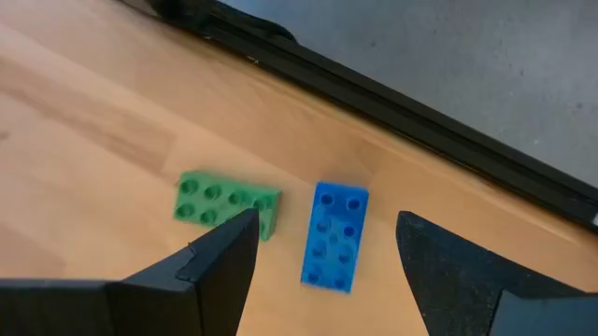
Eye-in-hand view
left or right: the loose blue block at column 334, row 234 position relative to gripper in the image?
right
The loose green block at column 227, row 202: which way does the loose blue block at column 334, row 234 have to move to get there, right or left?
left
